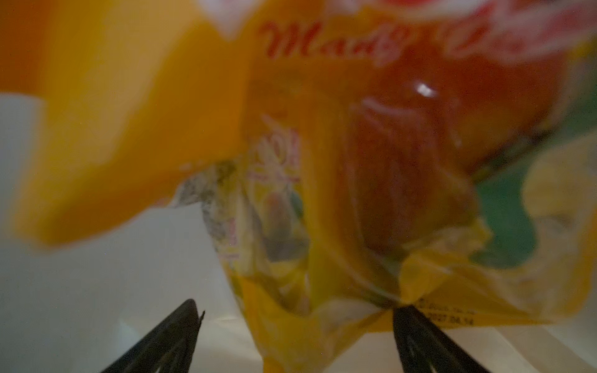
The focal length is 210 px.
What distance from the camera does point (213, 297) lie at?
143mm

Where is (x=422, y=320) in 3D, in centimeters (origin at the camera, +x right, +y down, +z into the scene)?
(4.6, 4.5, 7.7)

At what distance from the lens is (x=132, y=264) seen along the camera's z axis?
0.135 meters

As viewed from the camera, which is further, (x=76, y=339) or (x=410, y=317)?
(x=76, y=339)

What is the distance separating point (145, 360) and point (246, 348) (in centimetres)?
11.4

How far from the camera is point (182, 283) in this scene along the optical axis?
0.458 feet

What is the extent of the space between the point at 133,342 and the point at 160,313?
0.113ft

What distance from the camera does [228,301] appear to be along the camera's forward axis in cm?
14.4

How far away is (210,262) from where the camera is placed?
135 millimetres

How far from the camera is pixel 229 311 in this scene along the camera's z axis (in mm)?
147

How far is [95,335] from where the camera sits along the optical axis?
5.90 inches

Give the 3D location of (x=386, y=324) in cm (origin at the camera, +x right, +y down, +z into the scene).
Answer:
(5.4, 7.6, 12.5)

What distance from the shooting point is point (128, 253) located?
13.3 cm

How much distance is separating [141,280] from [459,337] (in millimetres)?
206

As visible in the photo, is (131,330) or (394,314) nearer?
(394,314)

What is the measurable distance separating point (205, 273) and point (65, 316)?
0.347 feet

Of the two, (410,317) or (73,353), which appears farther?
(73,353)
